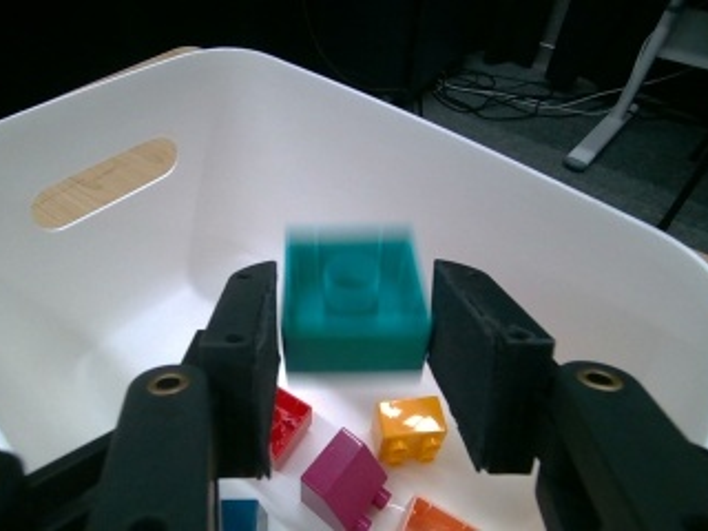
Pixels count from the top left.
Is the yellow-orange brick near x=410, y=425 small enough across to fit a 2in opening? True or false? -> true
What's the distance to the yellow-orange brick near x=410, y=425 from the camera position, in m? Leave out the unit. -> 0.226
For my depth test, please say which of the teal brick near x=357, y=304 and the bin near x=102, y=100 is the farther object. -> bin
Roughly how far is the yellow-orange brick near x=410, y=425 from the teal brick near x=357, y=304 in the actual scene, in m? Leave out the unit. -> 0.154
